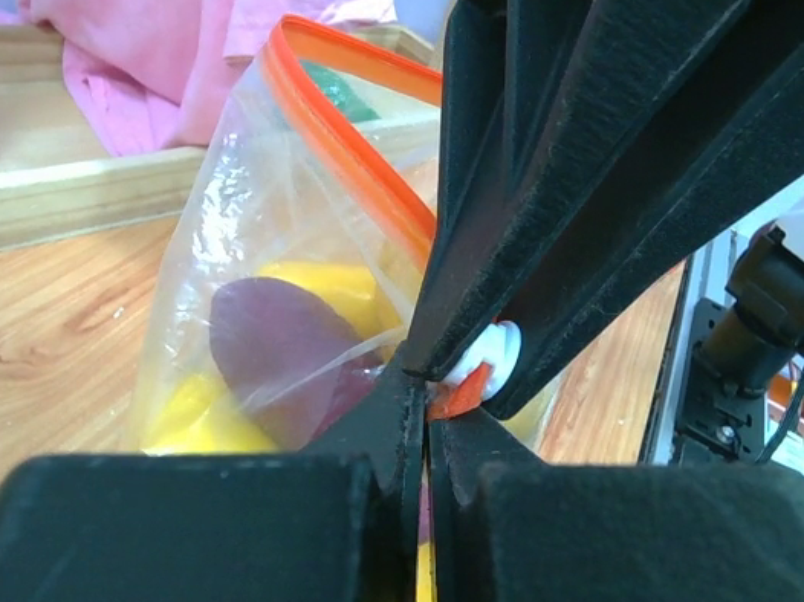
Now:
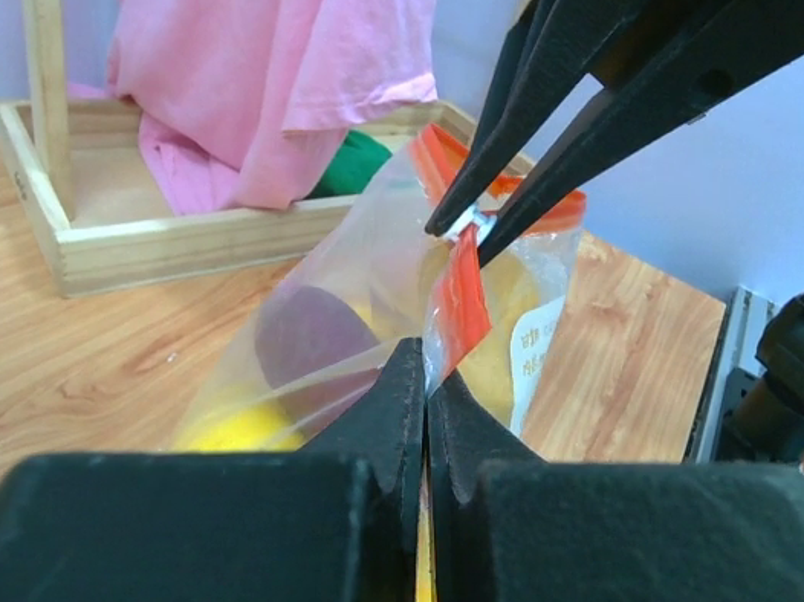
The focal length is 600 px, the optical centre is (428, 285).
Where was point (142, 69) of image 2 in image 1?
out of view
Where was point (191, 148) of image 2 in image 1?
[124, 81]
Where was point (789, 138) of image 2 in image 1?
hidden
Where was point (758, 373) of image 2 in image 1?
[726, 303]
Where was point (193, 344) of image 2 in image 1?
[141, 297]
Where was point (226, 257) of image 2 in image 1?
[172, 201]
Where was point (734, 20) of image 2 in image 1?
moved
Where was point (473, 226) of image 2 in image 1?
moved
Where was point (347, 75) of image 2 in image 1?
out of view
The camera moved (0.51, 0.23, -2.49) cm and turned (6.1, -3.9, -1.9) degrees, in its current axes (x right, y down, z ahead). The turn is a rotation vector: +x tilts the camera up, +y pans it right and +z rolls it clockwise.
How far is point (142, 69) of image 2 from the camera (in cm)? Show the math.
In image 1: out of view, so can't triangulate
Depth by eye ≈ 55.4 cm
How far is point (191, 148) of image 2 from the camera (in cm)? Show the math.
In image 1: (124, 81)
Lens distortion: small
Corrected for the turn = (124, 81) rotated by (-6.1, 3.9, 1.9) degrees = (187, 146)
Disparity in x = 187 - 191 = -4 px, too small to triangulate
Depth by eye ≈ 62.2 cm
